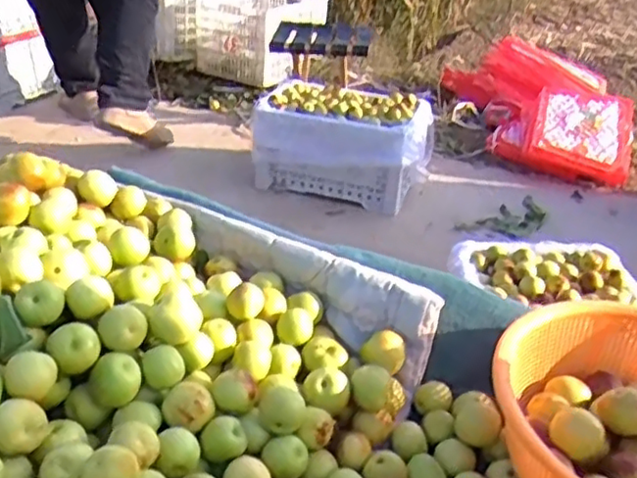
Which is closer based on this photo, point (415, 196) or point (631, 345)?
point (631, 345)

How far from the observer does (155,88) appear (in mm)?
2694

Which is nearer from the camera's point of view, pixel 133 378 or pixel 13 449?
pixel 13 449

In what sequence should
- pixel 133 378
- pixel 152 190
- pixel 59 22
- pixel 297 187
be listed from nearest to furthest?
pixel 133 378 < pixel 152 190 < pixel 297 187 < pixel 59 22

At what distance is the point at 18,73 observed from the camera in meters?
2.53

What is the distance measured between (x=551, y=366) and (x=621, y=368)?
0.06 metres

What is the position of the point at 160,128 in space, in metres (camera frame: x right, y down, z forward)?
(-0.510, -0.355, 2.153)

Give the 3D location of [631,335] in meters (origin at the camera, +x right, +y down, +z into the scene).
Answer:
(0.290, 0.089, 0.619)

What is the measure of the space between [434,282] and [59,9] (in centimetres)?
192.4

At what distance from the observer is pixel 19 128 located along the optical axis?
7.389ft

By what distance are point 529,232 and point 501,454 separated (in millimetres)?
1391

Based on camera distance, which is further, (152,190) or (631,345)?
(152,190)

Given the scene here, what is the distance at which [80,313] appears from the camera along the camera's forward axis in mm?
522

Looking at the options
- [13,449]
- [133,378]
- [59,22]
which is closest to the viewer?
[13,449]

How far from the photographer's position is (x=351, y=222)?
190.3 cm

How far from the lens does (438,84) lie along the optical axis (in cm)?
281.7

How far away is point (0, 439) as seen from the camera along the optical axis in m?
0.45

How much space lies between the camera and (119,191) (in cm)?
71.3

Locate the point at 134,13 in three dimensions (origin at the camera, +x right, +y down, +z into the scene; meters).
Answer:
(-0.571, -0.702, 2.079)

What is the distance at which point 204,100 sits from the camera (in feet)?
8.73

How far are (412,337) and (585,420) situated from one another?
0.17 meters

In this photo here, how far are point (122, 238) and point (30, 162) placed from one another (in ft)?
0.39

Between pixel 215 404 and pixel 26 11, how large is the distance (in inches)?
91.45
